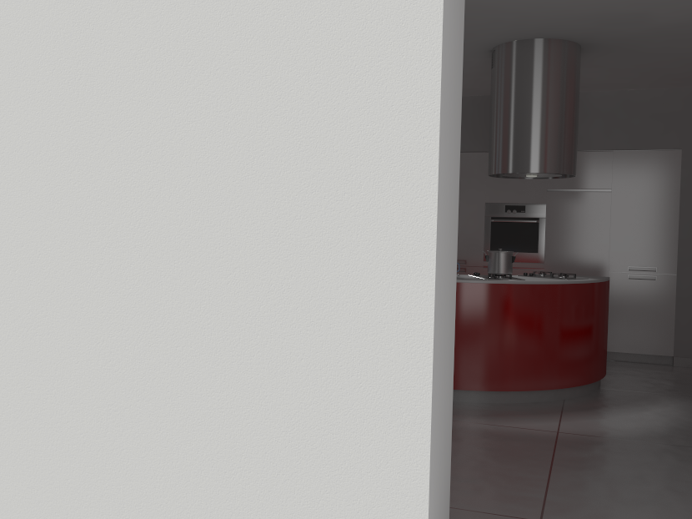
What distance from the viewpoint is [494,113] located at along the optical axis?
5.51m

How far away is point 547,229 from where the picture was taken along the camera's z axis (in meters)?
7.36

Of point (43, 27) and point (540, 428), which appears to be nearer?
point (43, 27)

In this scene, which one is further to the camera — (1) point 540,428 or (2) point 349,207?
(1) point 540,428

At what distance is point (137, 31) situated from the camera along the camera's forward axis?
83.1 inches

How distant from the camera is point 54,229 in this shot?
87.7 inches

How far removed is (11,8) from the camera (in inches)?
88.7

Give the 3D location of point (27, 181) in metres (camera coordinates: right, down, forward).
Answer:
(-0.98, -0.24, 2.25)

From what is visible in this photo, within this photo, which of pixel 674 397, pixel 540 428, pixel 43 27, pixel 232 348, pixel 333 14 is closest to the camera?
pixel 333 14

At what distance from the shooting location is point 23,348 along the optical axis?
2.28 m

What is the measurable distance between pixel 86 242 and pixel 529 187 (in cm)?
586

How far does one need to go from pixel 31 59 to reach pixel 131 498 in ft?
4.45

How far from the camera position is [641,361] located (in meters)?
7.18

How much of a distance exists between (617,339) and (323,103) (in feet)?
19.7

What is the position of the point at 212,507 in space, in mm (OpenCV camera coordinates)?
(-378, 699, 2084)

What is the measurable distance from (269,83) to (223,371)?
2.63 ft

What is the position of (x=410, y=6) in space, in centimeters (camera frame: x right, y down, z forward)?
(16, -64, 186)

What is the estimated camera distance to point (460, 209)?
7630 millimetres

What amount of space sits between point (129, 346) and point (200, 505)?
50cm

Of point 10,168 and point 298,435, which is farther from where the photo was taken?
point 10,168

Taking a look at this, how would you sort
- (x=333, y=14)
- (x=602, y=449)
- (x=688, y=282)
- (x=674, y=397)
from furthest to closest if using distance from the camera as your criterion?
(x=688, y=282)
(x=674, y=397)
(x=602, y=449)
(x=333, y=14)

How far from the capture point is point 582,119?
723 cm

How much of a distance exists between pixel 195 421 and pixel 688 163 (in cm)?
620
